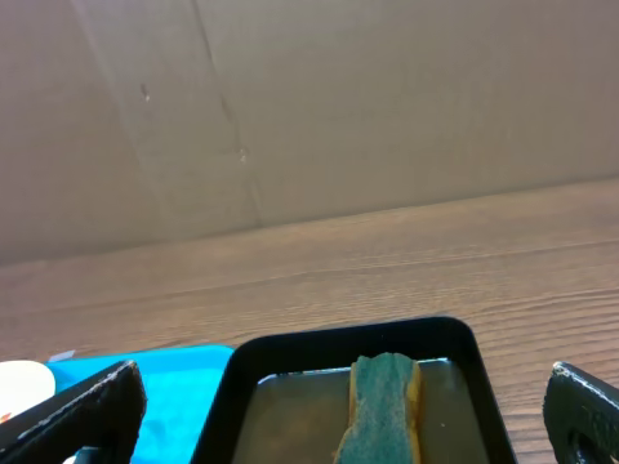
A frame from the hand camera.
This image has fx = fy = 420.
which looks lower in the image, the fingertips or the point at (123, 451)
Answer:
The point at (123, 451) is lower in the image.
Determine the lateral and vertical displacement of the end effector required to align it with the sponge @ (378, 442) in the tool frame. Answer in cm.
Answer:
The alignment correction needed for the sponge @ (378, 442) in the gripper's frame is 2.1 cm to the right and 15.0 cm down.
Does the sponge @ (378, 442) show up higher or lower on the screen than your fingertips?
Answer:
The sponge @ (378, 442) is lower in the photo.
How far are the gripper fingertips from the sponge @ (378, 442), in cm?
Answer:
Measured at the fingertips, my distance to the sponge @ (378, 442) is 18.4 cm.
